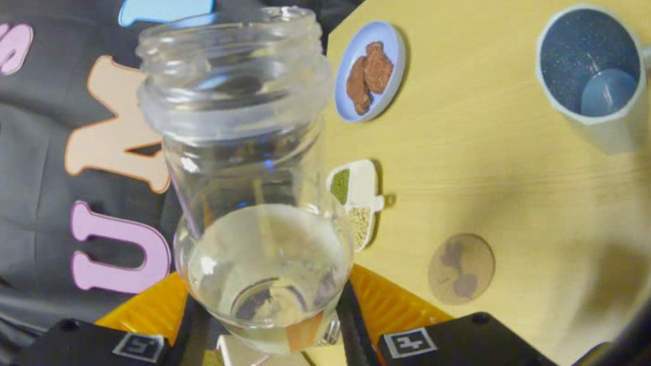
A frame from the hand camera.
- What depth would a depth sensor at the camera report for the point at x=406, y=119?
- 39.0 cm
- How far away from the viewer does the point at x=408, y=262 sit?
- 33.1 cm
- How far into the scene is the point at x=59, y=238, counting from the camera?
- 51.8 cm
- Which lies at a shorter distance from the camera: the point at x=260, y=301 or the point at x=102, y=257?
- The point at x=260, y=301
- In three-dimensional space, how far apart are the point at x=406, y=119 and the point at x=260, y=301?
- 35.4 cm
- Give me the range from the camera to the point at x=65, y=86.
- 48.0 cm
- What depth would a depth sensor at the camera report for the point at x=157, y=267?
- 64.0 cm
